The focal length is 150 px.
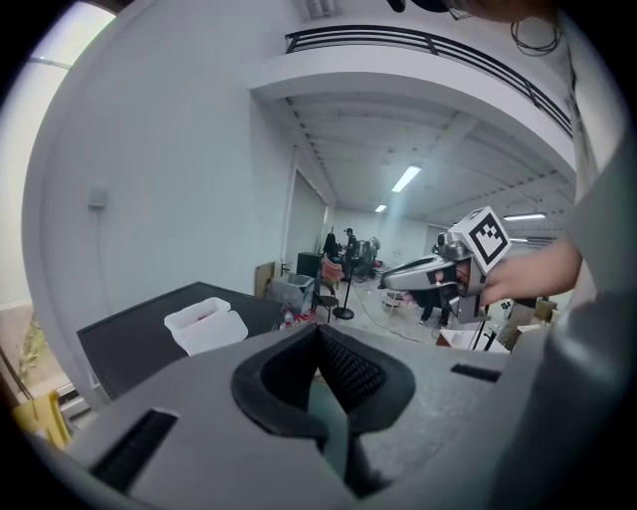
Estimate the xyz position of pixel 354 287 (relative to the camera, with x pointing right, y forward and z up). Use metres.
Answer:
(1.194, 4.502, -1.148)

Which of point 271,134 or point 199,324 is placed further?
point 271,134

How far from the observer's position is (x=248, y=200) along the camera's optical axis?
1.349m

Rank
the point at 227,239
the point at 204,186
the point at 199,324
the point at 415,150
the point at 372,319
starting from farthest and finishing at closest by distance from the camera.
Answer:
the point at 372,319 → the point at 415,150 → the point at 227,239 → the point at 204,186 → the point at 199,324

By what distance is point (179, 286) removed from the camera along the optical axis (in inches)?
30.80

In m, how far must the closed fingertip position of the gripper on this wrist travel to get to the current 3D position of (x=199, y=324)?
0.347

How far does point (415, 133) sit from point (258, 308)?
2.510 m

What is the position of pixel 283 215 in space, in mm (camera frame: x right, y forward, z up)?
(-485, 2135, 509)

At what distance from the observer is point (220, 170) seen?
95.4 centimetres

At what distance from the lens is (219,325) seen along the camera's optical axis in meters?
0.317

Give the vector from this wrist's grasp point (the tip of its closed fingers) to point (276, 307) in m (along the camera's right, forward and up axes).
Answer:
(-0.173, 0.474, -0.181)

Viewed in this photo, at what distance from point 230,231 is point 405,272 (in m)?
1.346

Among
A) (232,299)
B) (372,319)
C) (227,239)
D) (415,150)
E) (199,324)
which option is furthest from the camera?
(372,319)

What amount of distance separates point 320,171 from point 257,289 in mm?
2860

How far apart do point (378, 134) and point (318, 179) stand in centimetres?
200.4

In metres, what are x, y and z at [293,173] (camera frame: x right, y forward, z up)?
(-0.353, 2.126, 1.167)

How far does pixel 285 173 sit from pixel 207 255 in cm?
151.5

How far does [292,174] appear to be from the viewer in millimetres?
2112

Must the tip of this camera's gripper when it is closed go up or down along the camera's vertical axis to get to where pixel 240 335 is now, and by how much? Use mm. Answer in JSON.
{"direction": "down", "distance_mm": 180}

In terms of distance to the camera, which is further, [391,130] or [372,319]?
[372,319]

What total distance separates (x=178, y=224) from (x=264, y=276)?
3.981ft

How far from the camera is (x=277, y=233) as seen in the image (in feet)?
6.746

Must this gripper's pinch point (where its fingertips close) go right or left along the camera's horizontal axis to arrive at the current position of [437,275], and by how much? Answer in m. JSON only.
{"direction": "right", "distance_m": 0.159}

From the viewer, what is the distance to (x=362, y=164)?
275.7cm

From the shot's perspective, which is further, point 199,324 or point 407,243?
point 407,243

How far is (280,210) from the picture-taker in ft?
6.638

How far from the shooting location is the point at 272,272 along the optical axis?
77.87 inches
